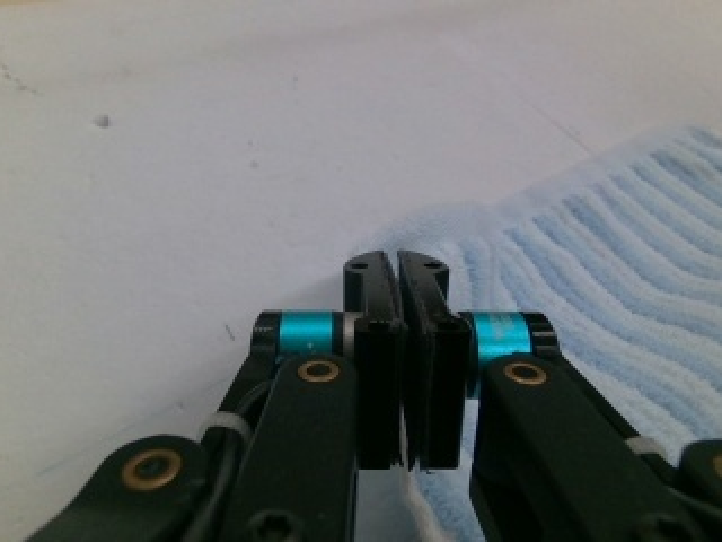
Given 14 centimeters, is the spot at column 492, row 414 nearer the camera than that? Yep
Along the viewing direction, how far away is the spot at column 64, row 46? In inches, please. About 8.0 inches
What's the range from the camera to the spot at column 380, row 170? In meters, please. About 0.194 meters
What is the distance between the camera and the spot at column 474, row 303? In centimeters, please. About 16.2 centimeters
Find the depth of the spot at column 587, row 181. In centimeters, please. About 21.9 centimeters
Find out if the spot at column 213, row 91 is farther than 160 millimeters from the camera Yep
